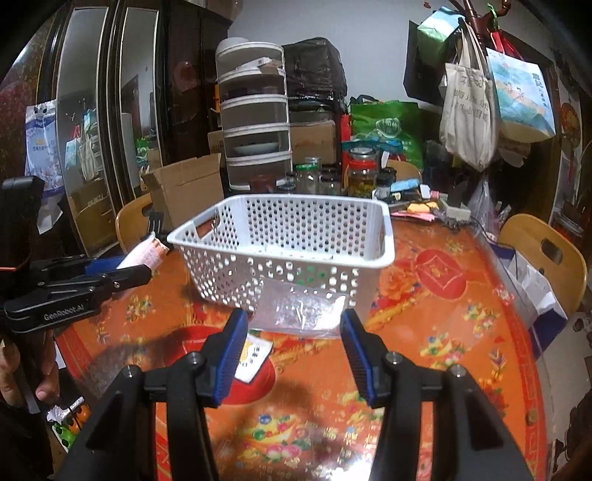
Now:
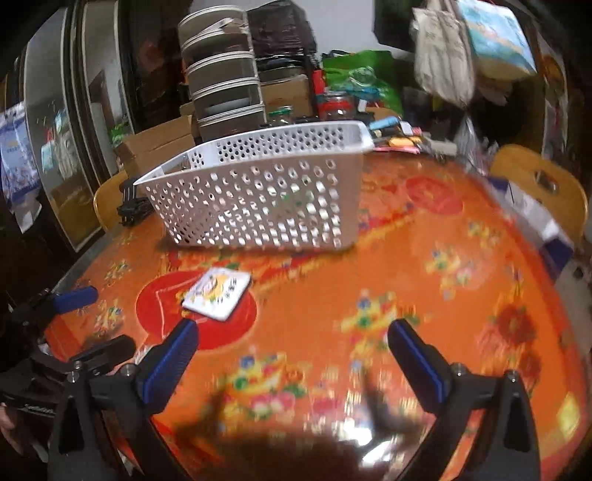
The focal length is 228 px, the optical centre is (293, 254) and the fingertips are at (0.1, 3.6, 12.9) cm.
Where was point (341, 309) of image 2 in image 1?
[345, 383]
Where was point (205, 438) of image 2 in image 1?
[225, 472]
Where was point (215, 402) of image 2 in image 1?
[236, 446]
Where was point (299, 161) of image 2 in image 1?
[329, 266]
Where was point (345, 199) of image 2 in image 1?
[362, 294]
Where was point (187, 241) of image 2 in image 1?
[213, 299]
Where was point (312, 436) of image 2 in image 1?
[311, 477]
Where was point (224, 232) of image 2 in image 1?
[251, 301]
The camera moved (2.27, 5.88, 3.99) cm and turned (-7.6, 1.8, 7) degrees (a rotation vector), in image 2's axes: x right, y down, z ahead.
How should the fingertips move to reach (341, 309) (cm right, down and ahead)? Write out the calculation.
Match in image 1: (345, 383)
Lens distortion: too large to triangulate
Depth by eye ≈ 20.5 cm
Right of the camera ≈ 4.5 cm
Down from the camera ≈ 5.1 cm
Offset = (right, down, depth) − fingertips = (4.5, 5.1, 20.5) − (0.1, 3.6, 12.9) = (4.4, 1.5, 7.6) cm
Between the fingers? no
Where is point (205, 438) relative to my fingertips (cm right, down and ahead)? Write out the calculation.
Match in image 1: (225, 472)
Lens distortion: too large to triangulate
Depth by eye ≈ 12.2 cm
Right of the camera ≈ -6.8 cm
Down from the camera ≈ 14.2 cm
Offset = (right, down, depth) − fingertips = (-6.8, 14.2, 12.2) − (0.1, 3.6, 12.9) = (-6.9, 10.6, -0.7) cm
Between the fingers? no
